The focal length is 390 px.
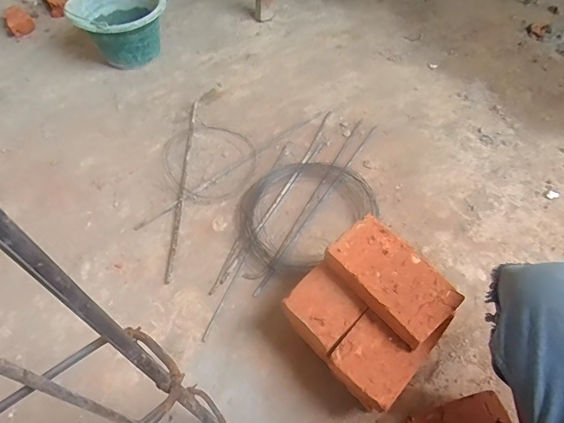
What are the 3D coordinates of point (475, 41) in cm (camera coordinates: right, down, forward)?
(59.7, -52.6, 119.1)

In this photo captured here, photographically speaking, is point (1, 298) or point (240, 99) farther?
point (240, 99)

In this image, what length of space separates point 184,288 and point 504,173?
798 millimetres

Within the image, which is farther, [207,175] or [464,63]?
[464,63]

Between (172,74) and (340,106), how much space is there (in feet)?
1.68

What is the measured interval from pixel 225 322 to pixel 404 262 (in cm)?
35.7

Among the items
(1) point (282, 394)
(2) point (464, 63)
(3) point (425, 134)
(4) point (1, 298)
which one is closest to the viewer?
(1) point (282, 394)

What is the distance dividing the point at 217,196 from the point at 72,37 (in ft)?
2.50

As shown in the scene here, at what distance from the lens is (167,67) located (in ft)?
3.94

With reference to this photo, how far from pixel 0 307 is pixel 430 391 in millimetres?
811

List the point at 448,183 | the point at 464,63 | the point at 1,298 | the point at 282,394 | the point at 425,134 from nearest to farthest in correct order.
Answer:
1. the point at 282,394
2. the point at 1,298
3. the point at 448,183
4. the point at 425,134
5. the point at 464,63

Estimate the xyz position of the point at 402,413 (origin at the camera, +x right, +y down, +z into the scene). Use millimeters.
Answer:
(202, 337, 653)

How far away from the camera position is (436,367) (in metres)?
0.69

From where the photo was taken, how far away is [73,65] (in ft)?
3.88

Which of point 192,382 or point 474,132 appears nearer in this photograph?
point 192,382

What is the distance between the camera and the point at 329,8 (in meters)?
1.33

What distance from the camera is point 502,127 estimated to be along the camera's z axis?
1031mm

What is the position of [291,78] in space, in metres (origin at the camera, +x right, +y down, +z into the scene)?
(0.028, -0.388, 1.145)

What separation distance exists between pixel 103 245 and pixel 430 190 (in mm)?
743

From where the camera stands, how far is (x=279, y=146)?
0.99 metres

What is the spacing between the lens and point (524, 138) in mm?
1001

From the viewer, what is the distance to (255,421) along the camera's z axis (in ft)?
2.16

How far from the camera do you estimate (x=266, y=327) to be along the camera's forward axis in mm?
743
